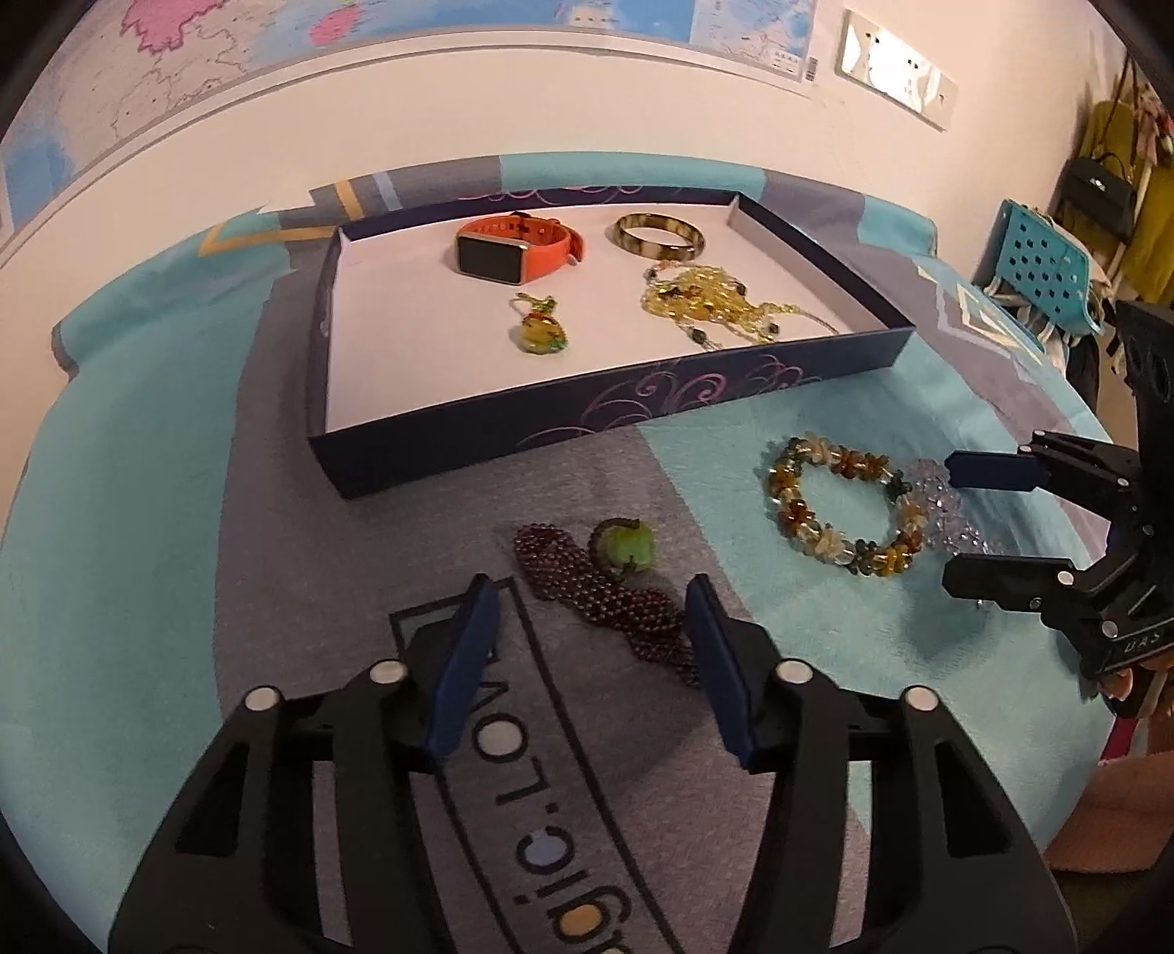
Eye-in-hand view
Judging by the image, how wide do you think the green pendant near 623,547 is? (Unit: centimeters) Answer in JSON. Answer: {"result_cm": 2.0}
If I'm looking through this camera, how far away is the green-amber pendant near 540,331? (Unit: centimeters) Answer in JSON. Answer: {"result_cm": 18.7}
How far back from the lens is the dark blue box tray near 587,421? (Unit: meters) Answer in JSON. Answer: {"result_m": 0.158}
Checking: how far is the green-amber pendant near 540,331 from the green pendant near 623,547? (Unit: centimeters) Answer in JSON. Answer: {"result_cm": 10.5}
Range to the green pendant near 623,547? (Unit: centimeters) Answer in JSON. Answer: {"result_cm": 13.1}
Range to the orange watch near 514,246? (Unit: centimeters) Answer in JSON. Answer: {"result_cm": 20.3}
